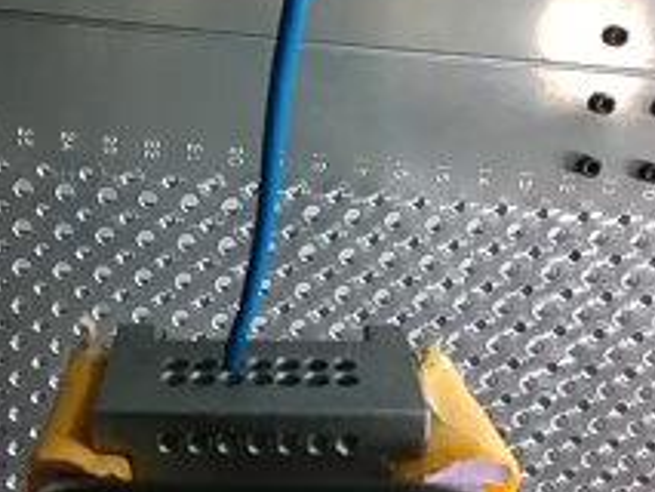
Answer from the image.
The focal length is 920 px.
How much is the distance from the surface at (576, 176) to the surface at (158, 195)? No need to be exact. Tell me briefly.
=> Straight line: 0.20m.
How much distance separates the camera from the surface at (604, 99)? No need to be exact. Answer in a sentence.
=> Its depth is about 0.44m.
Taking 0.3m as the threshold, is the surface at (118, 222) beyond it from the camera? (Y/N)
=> Y
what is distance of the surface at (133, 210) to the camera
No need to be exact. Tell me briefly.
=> Depth: 0.44m.
